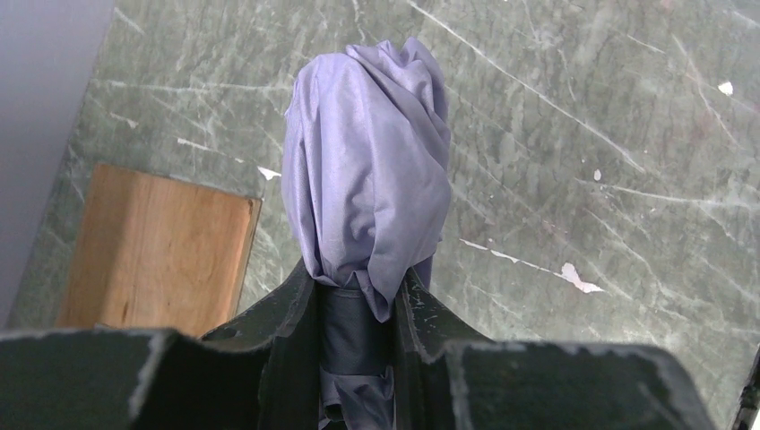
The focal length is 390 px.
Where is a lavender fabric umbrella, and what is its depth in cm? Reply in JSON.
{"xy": [367, 136], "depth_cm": 10.4}
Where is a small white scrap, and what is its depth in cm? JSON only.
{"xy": [727, 89], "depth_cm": 28.3}
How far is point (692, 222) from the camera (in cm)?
28.3
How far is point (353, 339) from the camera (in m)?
0.11
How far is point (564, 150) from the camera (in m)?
0.31
